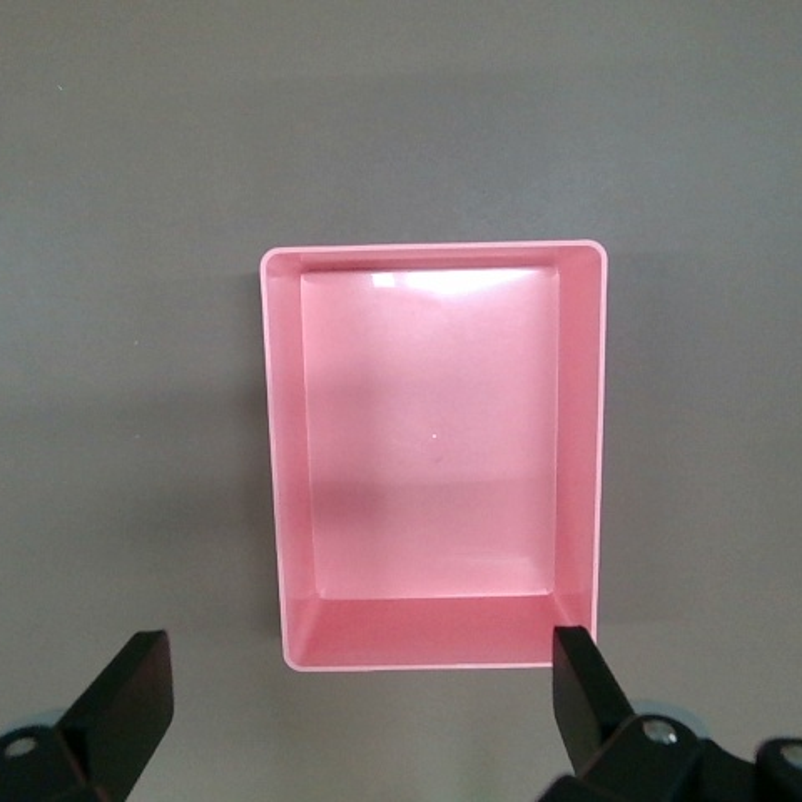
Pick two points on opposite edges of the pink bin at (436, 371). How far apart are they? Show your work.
Actual size ≈ 24.1 cm
Opposite edges: (272, 460), (599, 452)
Apparent size = √((599 - 272)² + (460 - 452)²) = 327 px
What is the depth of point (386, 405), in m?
0.56
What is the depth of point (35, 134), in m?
0.52
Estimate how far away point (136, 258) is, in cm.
53.9
